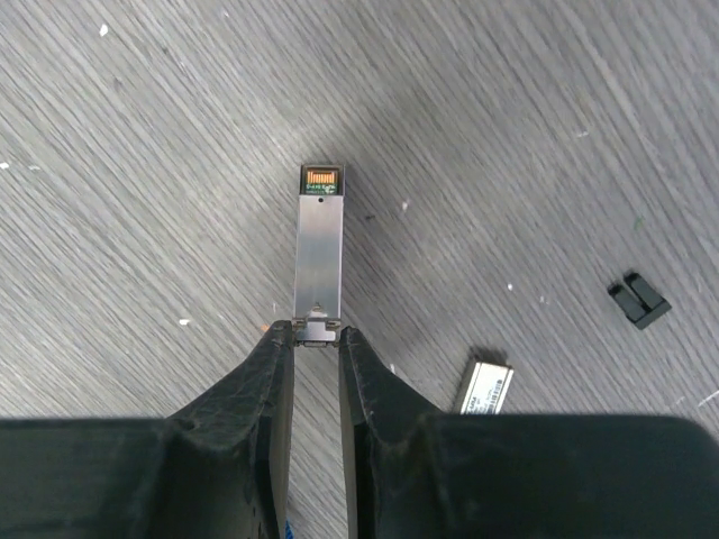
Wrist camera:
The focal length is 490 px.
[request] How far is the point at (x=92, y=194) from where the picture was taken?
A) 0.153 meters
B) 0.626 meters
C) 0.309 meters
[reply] A)
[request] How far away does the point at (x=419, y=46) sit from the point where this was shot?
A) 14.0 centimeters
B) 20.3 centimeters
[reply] A)
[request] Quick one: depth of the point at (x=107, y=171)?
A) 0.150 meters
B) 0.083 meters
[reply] A)
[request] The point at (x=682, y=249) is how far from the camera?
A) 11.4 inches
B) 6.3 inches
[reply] B)
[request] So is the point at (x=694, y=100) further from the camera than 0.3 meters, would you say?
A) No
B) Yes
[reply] A)
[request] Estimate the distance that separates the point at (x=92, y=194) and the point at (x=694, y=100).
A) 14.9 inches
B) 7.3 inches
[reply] B)
